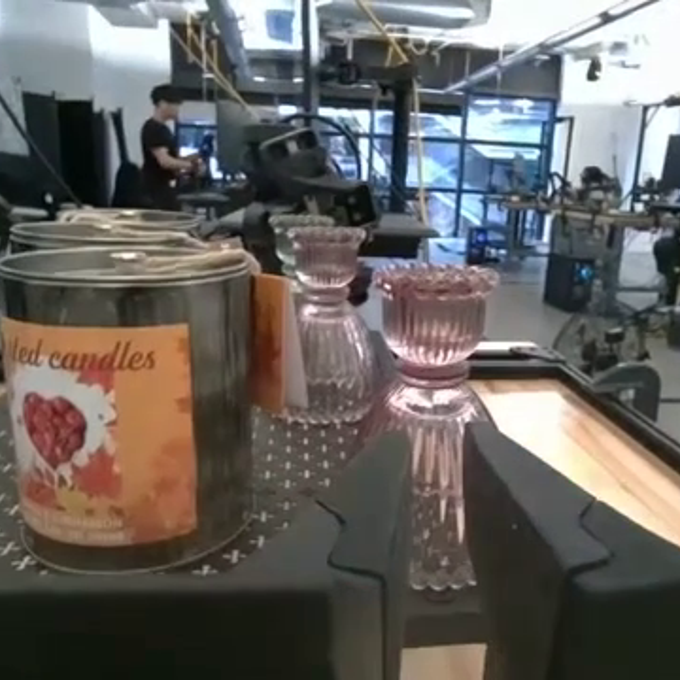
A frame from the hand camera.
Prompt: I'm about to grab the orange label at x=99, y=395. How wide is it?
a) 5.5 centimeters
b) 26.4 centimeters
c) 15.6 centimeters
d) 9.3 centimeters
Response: a)

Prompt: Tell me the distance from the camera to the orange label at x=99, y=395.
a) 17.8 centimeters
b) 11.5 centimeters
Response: a)

